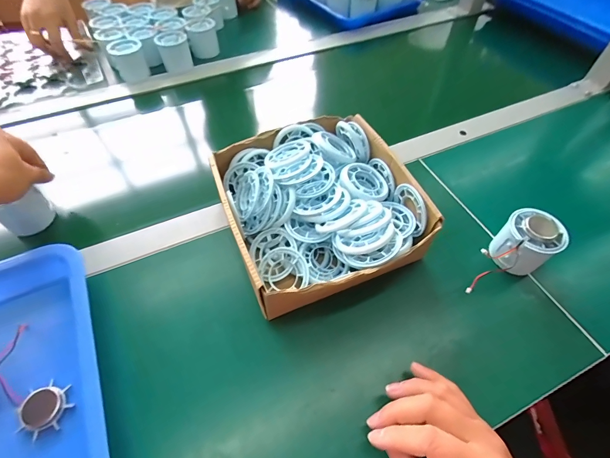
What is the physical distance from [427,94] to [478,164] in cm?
27.1

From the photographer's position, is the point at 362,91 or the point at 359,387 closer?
the point at 359,387

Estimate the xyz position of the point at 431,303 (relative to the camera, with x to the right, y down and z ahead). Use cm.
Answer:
(13.1, 7.7, 33.8)

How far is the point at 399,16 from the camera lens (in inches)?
29.45

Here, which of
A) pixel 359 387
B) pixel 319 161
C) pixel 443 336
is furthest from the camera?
pixel 319 161

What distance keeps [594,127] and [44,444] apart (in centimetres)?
89.4

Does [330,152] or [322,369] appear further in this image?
[330,152]

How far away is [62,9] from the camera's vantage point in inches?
23.22

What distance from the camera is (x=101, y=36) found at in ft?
1.930

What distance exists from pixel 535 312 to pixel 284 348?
0.869 feet

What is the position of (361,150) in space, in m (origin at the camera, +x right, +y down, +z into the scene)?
(0.068, -0.095, 0.396)

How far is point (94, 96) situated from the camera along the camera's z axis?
576 millimetres

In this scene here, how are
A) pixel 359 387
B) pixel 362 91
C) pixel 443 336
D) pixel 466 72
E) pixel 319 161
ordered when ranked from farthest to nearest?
pixel 362 91
pixel 466 72
pixel 319 161
pixel 443 336
pixel 359 387

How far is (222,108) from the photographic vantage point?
1.047 m

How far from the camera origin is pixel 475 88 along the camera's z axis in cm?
86.0

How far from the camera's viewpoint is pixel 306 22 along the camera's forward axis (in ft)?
2.598

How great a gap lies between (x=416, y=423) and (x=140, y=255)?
346 millimetres

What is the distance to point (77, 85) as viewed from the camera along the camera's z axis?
22.13 inches

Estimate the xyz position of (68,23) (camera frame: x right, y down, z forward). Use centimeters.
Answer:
(-43.7, -38.1, 60.6)

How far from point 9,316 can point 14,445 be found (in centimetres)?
11.7

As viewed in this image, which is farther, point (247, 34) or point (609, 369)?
point (247, 34)

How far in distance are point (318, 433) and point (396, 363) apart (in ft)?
0.312

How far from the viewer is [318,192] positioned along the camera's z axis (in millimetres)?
362
